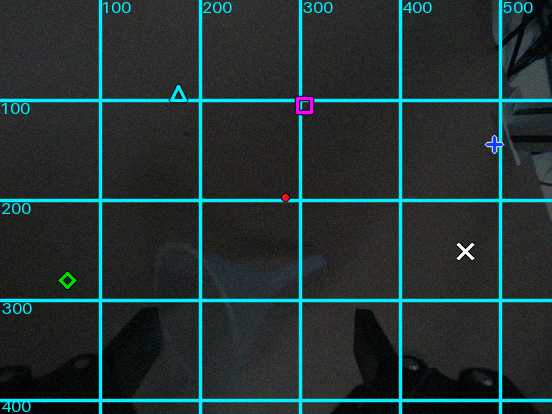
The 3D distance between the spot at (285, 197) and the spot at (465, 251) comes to 25.5 cm.
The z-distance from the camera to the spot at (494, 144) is 38.1 cm.
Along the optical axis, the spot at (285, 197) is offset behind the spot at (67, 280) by 6.2 cm.
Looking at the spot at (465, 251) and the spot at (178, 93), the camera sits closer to the spot at (178, 93).
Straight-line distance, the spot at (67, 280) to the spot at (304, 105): 19.9 cm.
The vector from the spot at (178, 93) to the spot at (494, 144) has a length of 35.5 cm.
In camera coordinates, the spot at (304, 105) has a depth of 25.5 cm.
